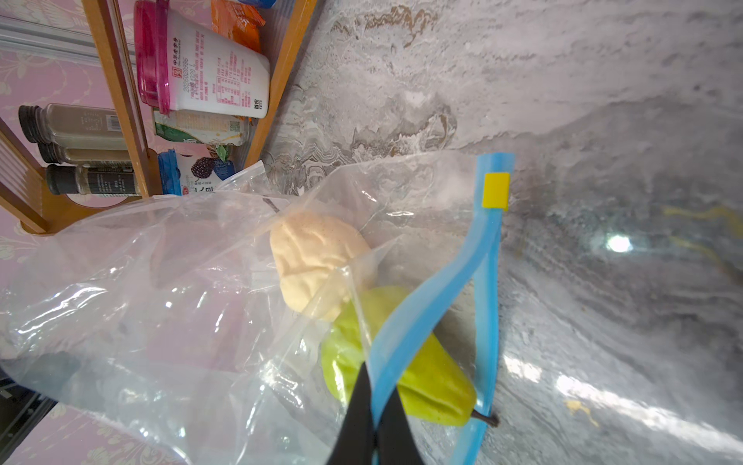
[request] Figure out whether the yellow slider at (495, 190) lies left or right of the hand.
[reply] right
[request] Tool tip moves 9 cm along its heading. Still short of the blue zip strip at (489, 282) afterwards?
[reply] nope
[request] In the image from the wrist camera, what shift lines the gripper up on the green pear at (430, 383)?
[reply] right by 3.0 cm and down by 4.0 cm
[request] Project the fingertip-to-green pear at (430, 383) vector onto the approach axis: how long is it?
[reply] about 2.6 cm
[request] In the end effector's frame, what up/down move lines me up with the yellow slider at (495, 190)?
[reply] up by 5.0 cm
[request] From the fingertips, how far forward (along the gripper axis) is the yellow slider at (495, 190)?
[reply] about 4.8 cm
